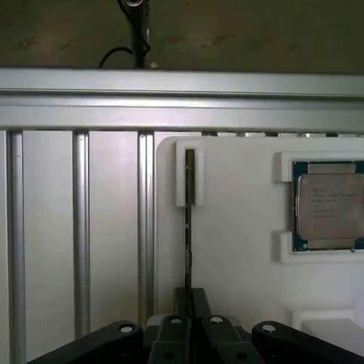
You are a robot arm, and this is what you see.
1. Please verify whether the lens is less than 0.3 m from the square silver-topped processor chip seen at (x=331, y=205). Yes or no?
Yes
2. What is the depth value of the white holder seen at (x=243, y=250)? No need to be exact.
From the lens, the white holder seen at (x=243, y=250) is about 0.18 m away.
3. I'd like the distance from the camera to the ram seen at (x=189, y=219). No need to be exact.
The distance from the camera to the ram seen at (x=189, y=219) is 0.17 m.
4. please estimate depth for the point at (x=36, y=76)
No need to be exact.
Measured from the camera, the point at (x=36, y=76) is 0.17 m away.
